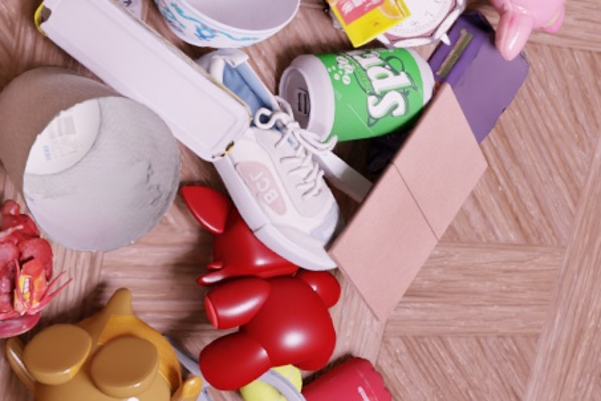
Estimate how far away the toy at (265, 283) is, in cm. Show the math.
Edge pixels: (224, 194), (224, 391)
Physical size ≈ 19.4 cm
Size in the image = 391 − 194 = 197 px
Focal length ≈ 1220 px
Depth = focal length × physical size / size in the image = 1220 × 19.4 / 197 = 120.1 cm
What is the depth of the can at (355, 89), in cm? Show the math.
Edge pixels: (278, 96), (434, 79)
Physical size ≈ 15.5 cm
Size in the image = √((434 − 278)² + (96 − 79)²) = 157 px
Depth = focal length × physical size / size in the image = 1220 × 15.5 / 157 = 120.4 cm
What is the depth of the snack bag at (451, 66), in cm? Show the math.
Edge pixels: (485, 18), (372, 180)
Physical size ≈ 20.8 cm
Size in the image = √((485 − 372)² + (180 − 18)²) = 198 px
Depth = focal length × physical size / size in the image = 1220 × 20.8 / 198 = 128.2 cm
